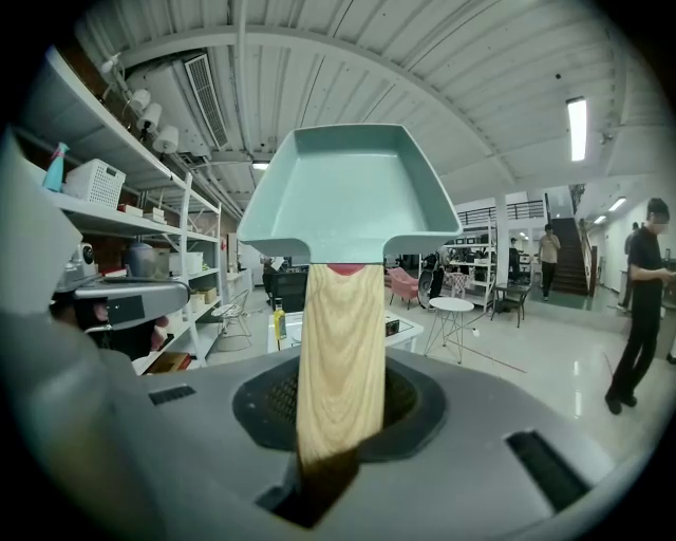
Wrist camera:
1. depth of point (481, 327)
Roughly 211.1 cm
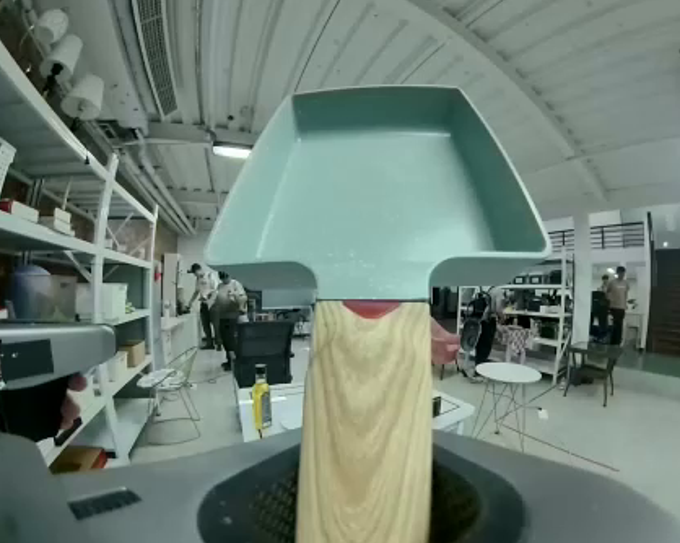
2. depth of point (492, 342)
Roughly 305.1 cm
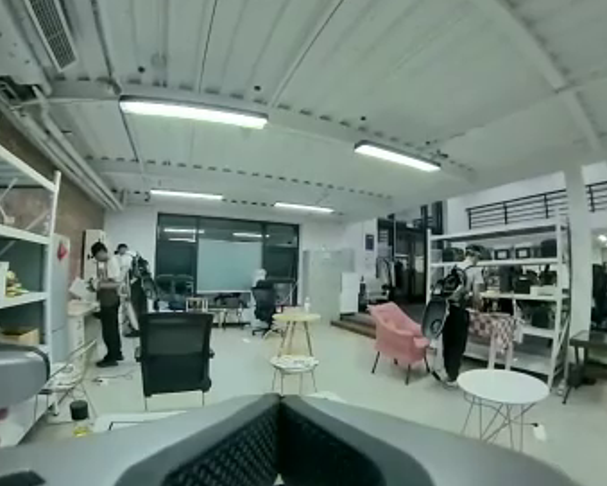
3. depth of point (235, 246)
Roughly 533.9 cm
